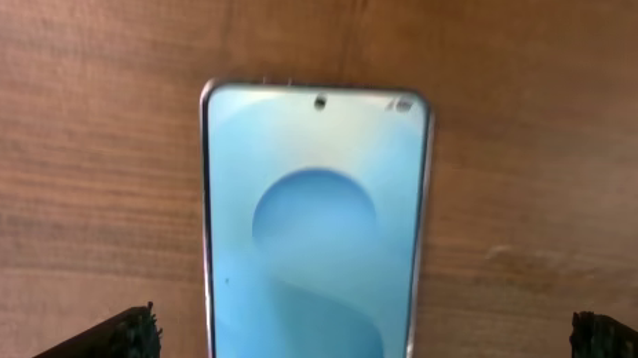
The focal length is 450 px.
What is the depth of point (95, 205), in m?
0.139
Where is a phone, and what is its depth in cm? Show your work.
Position in the image: (316, 150)
Edges: (206, 252), (418, 252)
Apparent size = 418 - 206 = 212 px
True size ≈ 7.3 cm
Depth = focal length * true size / apparent size = 450 * 7.3 / 212 = 15.5 cm
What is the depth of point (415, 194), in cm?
15.5
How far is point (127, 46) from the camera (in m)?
0.130
